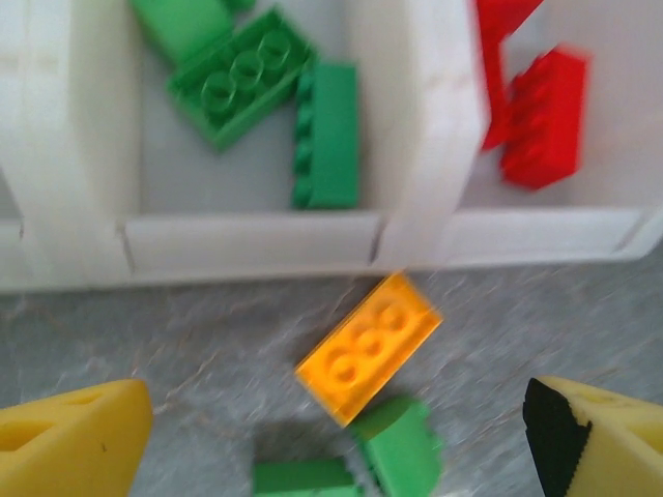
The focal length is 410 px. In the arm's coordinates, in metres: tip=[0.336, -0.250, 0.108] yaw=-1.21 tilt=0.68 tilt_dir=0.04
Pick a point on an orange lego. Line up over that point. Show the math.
Orange lego: at (348, 368)
Where the gripper would land: (283, 366)
Offset right in the picture ≈ 0.027 m
Offset up in the picture ≈ 0.001 m
Picture right, in the arm's axes = (cos(yaw), sin(yaw)) = (cos(-1.21), sin(-1.21)) = (0.353, -0.936)
Picture up, in the arm's axes = (-sin(yaw), cos(yaw)) = (0.936, 0.353)
Move = offset right × picture right + offset up × picture up = 0.027 × (0.353, -0.936) + 0.001 × (0.936, 0.353) = (0.010, -0.025) m
New position = tip + move = (0.336, -0.250) + (0.010, -0.025) = (0.346, -0.275) m
Length of the move = √(0.010² + (-0.025)²) = 0.027 m
Lined up to begin with (within 0.02 m)? 0.027 ≥ 0.02, so no
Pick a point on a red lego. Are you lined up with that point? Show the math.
Red lego: at (542, 154)
Where the gripper would land: (283, 366)
Offset right in the picture ≈ 0.116 m
Offset up in the picture ≈ 0.096 m
Picture right, in the arm's axes = (cos(yaw), sin(yaw)) = (cos(-1.21), sin(-1.21)) = (0.353, -0.936)
Picture up, in the arm's axes = (-sin(yaw), cos(yaw)) = (0.936, 0.353)
Move = offset right × picture right + offset up × picture up = 0.116 × (0.353, -0.936) + 0.096 × (0.936, 0.353) = (0.131, -0.075) m
New position = tip + move = (0.336, -0.250) + (0.131, -0.075) = (0.467, -0.325) m
Length of the move = √(0.131² + (-0.075)²) = 0.151 m
Lined up (within 0.02 m)? 0.151 ≥ 0.02, so no
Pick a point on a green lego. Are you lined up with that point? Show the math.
Green lego: at (327, 116)
Where the gripper would land: (283, 366)
Offset right in the picture ≈ 0.014 m
Offset up in the picture ≈ 0.105 m
Picture right, in the arm's axes = (cos(yaw), sin(yaw)) = (cos(-1.21), sin(-1.21)) = (0.353, -0.936)
Picture up, in the arm's axes = (-sin(yaw), cos(yaw)) = (0.936, 0.353)
Move = offset right × picture right + offset up × picture up = 0.014 × (0.353, -0.936) + 0.105 × (0.936, 0.353) = (0.103, 0.024) m
New position = tip + move = (0.336, -0.250) + (0.103, 0.024) = (0.439, -0.226) m
Length of the move = √(0.103² + 0.024²) = 0.106 m
Lined up (within 0.02 m)? 0.106 ≥ 0.02, so no
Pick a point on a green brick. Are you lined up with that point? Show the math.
Green brick: at (242, 77)
Where the gripper would land: (283, 366)
Offset right in the picture ≈ -0.022 m
Offset up in the picture ≈ 0.125 m
Picture right, in the arm's axes = (cos(yaw), sin(yaw)) = (cos(-1.21), sin(-1.21)) = (0.353, -0.936)
Picture up, in the arm's axes = (-sin(yaw), cos(yaw)) = (0.936, 0.353)
Move = offset right × picture right + offset up × picture up = -0.022 × (0.353, -0.936) + 0.125 × (0.936, 0.353) = (0.109, 0.065) m
New position = tip + move = (0.336, -0.250) + (0.109, 0.065) = (0.445, -0.185) m
Length of the move = √(0.109² + 0.065²) = 0.127 m
Lined up (within 0.02 m)? 0.127 ≥ 0.02, so no
